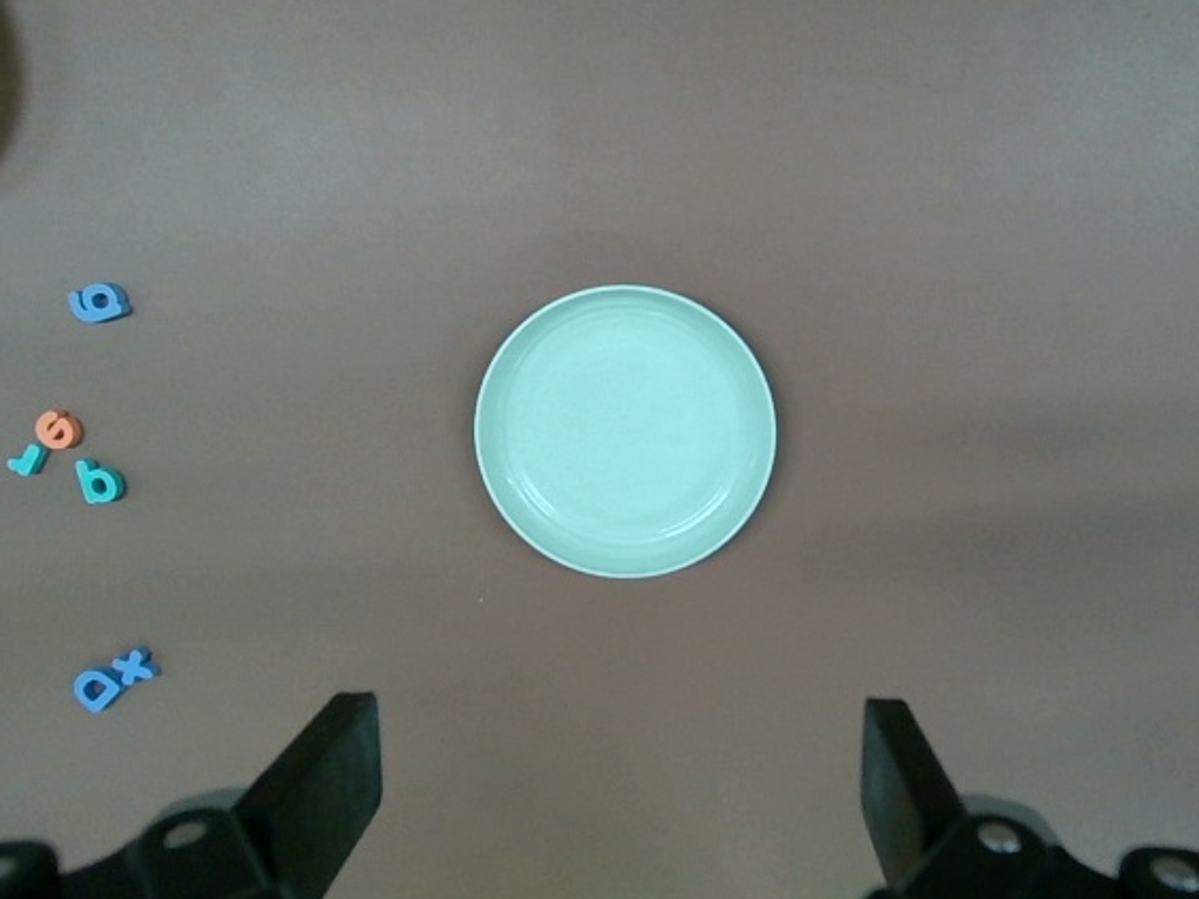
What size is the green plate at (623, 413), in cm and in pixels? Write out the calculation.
Real span ~ 19.9 cm
Opposite edges: (475, 431), (774, 431)
Span in pixels = 774 - 475 = 299 px
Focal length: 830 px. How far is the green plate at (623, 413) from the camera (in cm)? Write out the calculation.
Depth = focal length * real span / span in pixels = 830 * 19.9 / 299 = 55.2 cm
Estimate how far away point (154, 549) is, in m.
0.59
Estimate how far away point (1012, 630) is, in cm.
59.6
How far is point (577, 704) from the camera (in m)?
0.61
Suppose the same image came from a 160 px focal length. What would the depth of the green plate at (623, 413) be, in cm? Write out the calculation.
Depth = focal length * real span / span in pixels = 160 * 19.9 / 299 = 10.6 cm
